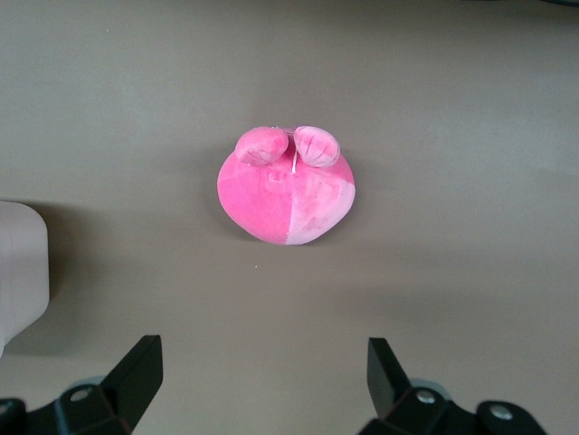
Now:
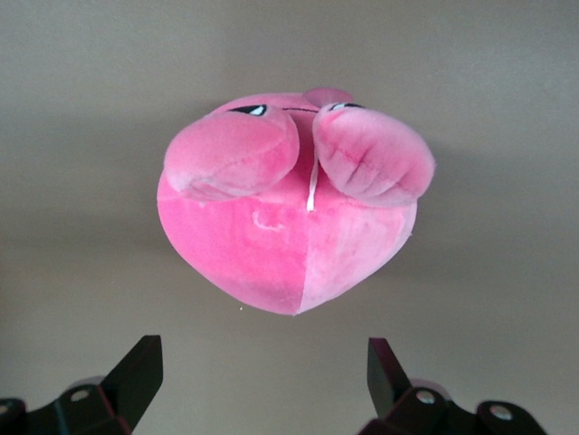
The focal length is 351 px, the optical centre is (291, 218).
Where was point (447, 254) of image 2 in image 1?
[384, 230]
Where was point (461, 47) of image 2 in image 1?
[379, 110]
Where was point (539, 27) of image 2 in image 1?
[419, 101]
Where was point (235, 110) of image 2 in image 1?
[264, 127]
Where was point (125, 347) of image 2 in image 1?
[179, 294]
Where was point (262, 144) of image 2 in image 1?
[274, 136]
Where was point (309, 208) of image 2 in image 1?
[293, 172]
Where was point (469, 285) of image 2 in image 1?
[401, 252]
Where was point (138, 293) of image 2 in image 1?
[192, 254]
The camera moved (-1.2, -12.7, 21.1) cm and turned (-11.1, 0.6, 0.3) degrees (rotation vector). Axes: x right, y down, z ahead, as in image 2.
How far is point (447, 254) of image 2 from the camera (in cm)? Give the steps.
Same point in image 1: (384, 230)
Lens distortion: small
Corrected for the turn = (384, 230) rotated by (11.1, -0.6, -0.3) degrees = (381, 161)
Disparity in y = 161 - 254 = -93 px
Pixels from centre = 161 - 218 = -57 px
Depth = (focal length × move down - pixels from centre × move ahead) / disparity = (351 × (-12.7) - (-57) × 21.1) / (-93) = (-4457.7 - (-1202.7)) / (-93) = -3255 / (-93) = 35.0 cm
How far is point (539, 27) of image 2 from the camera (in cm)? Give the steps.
Same point in image 1: (419, 101)
Lens distortion: small
Corrected for the turn = (419, 101) rotated by (11.1, -0.6, -0.3) degrees = (425, 19)
Disparity in x = 425 - 539 = -114 px
Pixels from centre = 425 - 291 = 134 px
Depth = (focal length × move right - pixels from centre × move ahead) / disparity = (351 × (-1.2) - 134 × 21.1) / (-114) = (-421.2 - 2827.4) / (-114) = -3248.6 / (-114) = 28.5 cm
